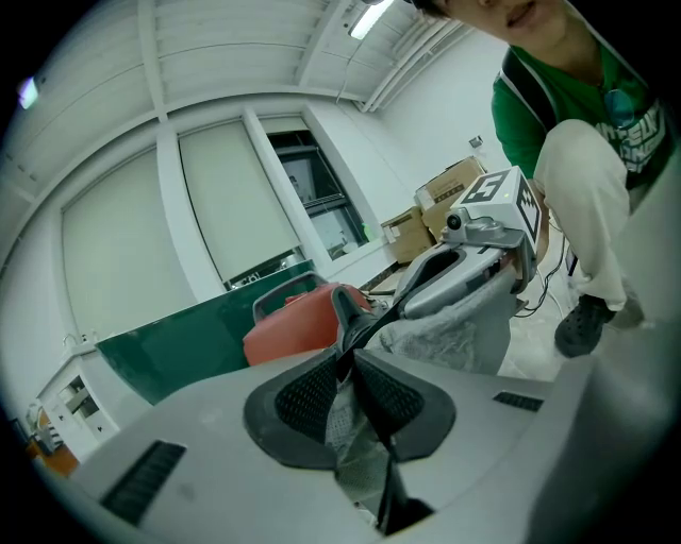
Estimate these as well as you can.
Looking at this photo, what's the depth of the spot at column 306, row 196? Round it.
1.7 m

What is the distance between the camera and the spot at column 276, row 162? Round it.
1.3 m

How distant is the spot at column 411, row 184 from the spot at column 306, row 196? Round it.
1.6 m

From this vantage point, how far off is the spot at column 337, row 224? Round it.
1.9 m

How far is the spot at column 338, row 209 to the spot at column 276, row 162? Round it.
0.9 m

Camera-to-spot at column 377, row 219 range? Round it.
1.8 m

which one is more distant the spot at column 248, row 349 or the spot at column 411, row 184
the spot at column 411, row 184

